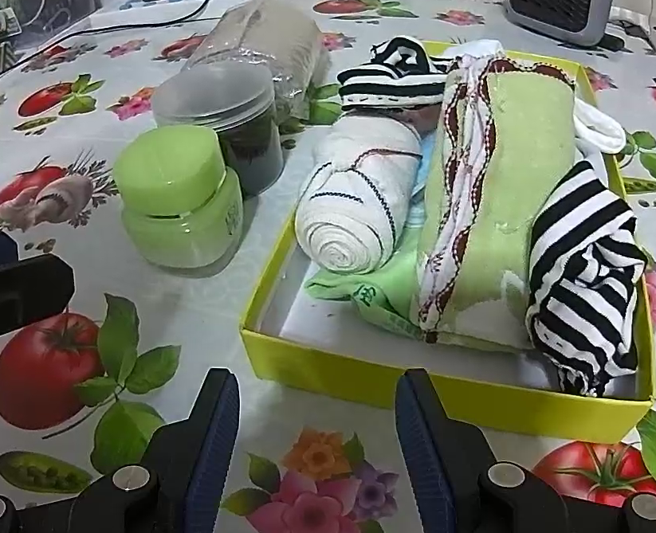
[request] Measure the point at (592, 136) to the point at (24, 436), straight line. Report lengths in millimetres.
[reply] 309
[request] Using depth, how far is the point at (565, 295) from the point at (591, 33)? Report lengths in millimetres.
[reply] 391
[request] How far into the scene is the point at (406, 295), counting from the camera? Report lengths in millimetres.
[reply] 190
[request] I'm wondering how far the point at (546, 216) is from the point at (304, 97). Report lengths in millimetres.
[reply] 196
